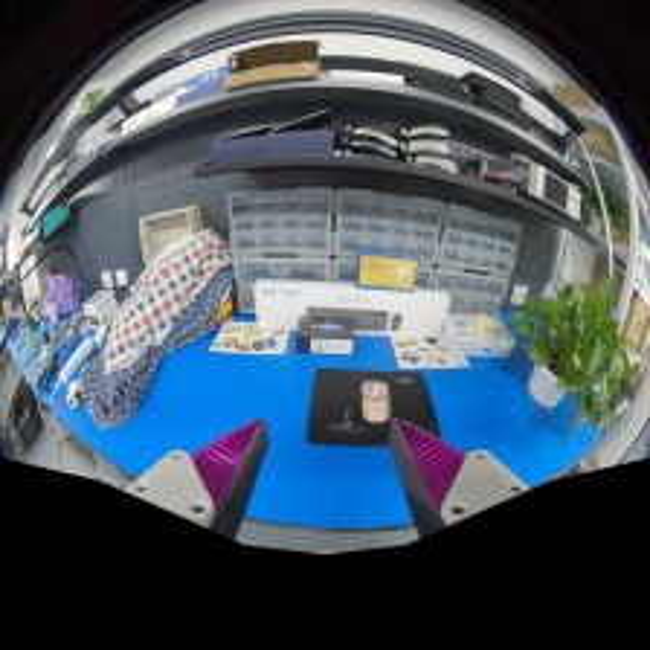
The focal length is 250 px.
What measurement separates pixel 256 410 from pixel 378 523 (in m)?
0.32

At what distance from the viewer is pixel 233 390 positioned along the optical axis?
1.736 feet

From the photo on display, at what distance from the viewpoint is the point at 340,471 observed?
37.8 cm

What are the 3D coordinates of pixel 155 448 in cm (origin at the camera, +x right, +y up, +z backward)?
(-33.7, -24.5, -36.8)

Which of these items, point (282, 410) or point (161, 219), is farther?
point (161, 219)

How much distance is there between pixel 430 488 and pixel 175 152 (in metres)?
1.08

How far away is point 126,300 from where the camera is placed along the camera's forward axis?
23.92 inches

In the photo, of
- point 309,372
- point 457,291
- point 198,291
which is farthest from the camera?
point 457,291

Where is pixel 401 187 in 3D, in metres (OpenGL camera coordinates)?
(0.241, 0.433, -0.693)

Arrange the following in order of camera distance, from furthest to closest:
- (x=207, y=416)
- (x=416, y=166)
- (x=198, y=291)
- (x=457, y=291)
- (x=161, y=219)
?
(x=161, y=219) > (x=457, y=291) > (x=198, y=291) > (x=207, y=416) > (x=416, y=166)

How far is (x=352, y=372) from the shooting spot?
588 mm

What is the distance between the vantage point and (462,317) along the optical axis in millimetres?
681

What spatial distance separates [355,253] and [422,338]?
1.023 feet

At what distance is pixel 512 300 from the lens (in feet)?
2.77

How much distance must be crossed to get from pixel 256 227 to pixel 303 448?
1.834ft

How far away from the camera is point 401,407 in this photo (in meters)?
0.50

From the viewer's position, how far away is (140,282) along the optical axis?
0.64m

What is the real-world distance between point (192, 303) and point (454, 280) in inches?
29.51

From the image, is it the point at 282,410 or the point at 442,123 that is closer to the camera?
the point at 282,410

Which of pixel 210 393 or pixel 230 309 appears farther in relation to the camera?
pixel 230 309

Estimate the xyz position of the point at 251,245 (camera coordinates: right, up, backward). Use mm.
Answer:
(-211, 224, -674)

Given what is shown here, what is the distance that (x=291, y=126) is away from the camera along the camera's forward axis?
443mm

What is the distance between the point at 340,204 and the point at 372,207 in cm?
8.1
